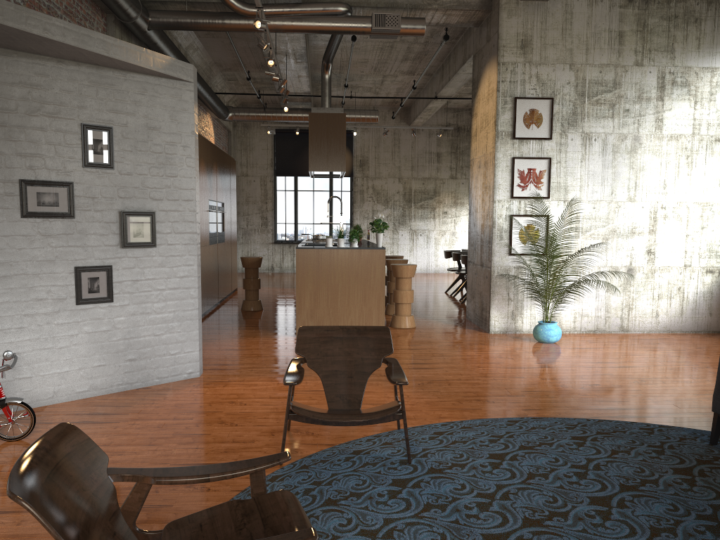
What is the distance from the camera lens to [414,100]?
18624 mm

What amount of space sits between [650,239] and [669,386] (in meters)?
3.56

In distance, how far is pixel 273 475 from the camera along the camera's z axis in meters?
3.93

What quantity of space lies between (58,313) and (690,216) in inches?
331

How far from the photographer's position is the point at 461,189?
65.8 ft

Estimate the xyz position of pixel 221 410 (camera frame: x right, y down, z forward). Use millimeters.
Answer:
(-1182, 1023, 5305)

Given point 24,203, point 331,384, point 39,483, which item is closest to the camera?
point 39,483

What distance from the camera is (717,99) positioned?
895 cm

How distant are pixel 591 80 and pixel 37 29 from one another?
7137 mm

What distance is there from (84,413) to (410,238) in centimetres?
1568

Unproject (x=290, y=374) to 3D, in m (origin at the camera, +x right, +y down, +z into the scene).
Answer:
(-0.48, 0.59, 4.35)

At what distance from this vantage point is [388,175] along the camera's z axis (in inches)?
782

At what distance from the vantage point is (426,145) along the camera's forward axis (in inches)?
781

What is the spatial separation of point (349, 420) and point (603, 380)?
11.7 ft

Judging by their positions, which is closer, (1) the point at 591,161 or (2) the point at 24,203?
(2) the point at 24,203

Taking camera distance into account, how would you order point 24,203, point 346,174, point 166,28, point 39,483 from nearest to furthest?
point 39,483
point 24,203
point 166,28
point 346,174

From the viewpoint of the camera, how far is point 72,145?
537 centimetres

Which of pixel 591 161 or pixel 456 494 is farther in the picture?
pixel 591 161

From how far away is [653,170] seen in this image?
901 cm

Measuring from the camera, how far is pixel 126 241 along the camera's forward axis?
5751mm

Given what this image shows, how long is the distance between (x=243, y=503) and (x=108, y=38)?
421 centimetres

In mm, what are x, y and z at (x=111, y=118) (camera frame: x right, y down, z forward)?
(-2229, -1539, 5589)

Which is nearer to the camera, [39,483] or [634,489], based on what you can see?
[39,483]
